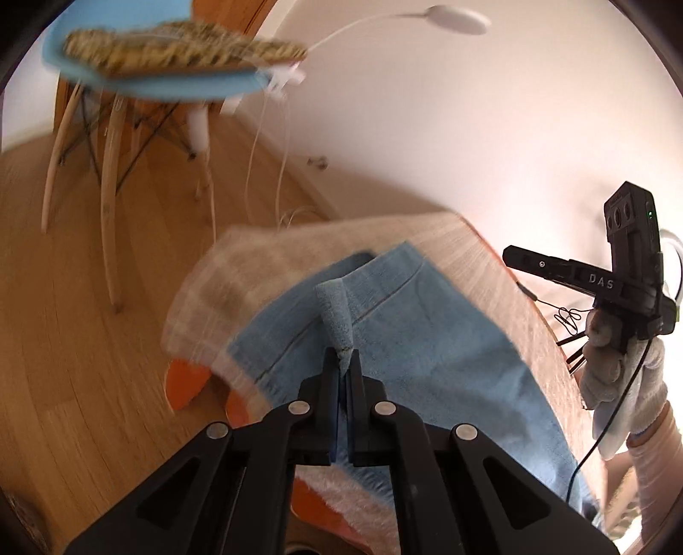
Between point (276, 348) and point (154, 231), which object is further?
point (154, 231)

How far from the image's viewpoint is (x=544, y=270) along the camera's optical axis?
0.183 meters

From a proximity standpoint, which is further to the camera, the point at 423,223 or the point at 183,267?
the point at 183,267

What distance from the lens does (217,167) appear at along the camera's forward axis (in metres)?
0.744

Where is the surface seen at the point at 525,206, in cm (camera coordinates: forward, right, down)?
(49.9, 44.9, -19.8)

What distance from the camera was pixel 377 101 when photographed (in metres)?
0.641

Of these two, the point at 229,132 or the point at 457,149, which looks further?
the point at 229,132

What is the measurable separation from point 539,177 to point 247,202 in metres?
0.797

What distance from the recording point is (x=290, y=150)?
35.95 inches

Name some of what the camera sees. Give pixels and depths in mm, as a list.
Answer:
- thin pants (398,342): 152 mm

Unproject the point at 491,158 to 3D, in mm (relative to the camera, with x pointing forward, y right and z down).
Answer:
(513, 374, -322)

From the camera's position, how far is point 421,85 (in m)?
0.540

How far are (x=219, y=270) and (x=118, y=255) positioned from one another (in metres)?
0.460

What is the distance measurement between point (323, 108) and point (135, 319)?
0.848 m

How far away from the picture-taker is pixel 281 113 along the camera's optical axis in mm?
883

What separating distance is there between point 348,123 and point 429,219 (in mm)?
544

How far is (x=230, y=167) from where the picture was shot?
2.554 ft

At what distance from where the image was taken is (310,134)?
832 millimetres
